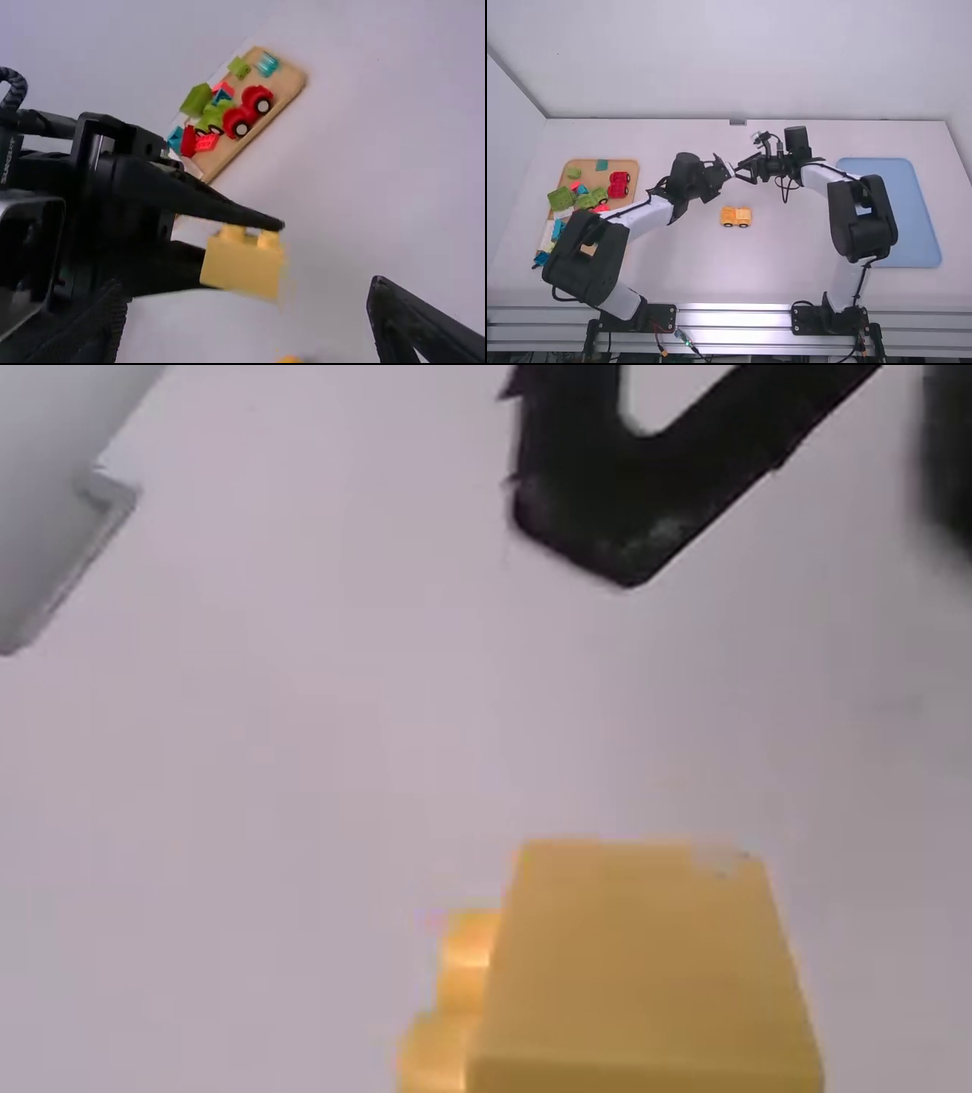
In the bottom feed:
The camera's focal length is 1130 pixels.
What distance separates pixel (559, 878) from the camera? -> 0.081m.
which one closer to camera, pixel (163, 1089) or pixel (126, 710)? -> Pixel (163, 1089).
how far pixel (295, 753) from pixel (510, 539) -> 0.077m.
If I'm looking through this camera, how far away is pixel (510, 539)? -> 0.292m.
If you stretched a string from pixel (163, 1089) straight to pixel (210, 857), how long would it be? -> 0.056m.
What's the camera's distance to pixel (210, 857)? -> 0.287m.
